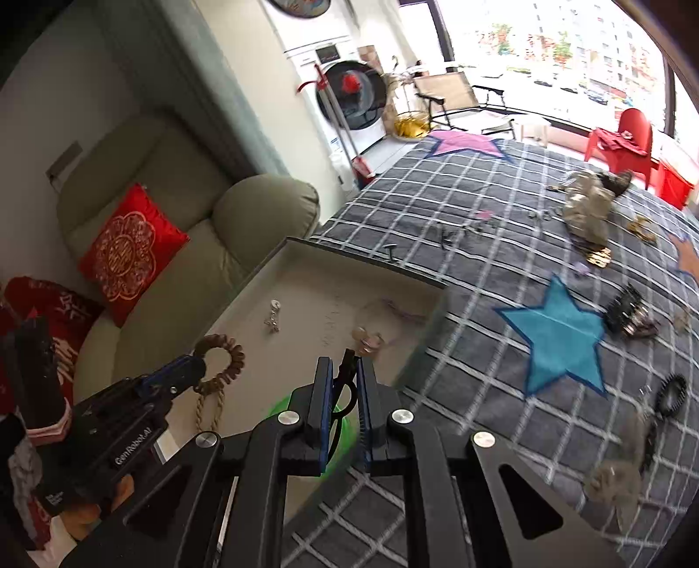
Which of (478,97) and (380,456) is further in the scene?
(478,97)

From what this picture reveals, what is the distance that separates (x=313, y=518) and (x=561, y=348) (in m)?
0.25

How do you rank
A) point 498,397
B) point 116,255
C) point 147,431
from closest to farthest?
point 147,431, point 498,397, point 116,255

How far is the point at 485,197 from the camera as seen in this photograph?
30.9cm

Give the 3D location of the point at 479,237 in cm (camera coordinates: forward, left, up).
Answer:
(27.3, -15.7, 7.0)

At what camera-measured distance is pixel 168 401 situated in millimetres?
144

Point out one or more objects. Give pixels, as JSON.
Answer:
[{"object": "hair tie", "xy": [221, 363]}, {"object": "black coil", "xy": [673, 393]}, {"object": "black hair clip", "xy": [343, 393]}]

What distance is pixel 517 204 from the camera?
11.13 inches

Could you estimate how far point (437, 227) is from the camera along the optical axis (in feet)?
0.98

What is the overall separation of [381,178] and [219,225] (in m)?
0.51

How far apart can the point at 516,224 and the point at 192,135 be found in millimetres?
1150

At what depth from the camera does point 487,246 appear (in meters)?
0.26

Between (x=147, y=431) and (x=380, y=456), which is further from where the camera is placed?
(x=147, y=431)

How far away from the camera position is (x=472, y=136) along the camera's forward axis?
426 mm

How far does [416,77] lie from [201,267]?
5.086 ft

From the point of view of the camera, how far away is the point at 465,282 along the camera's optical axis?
0.807 ft

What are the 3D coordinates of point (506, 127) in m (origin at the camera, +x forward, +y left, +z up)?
(1.065, -0.922, 0.957)

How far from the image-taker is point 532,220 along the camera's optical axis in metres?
0.26
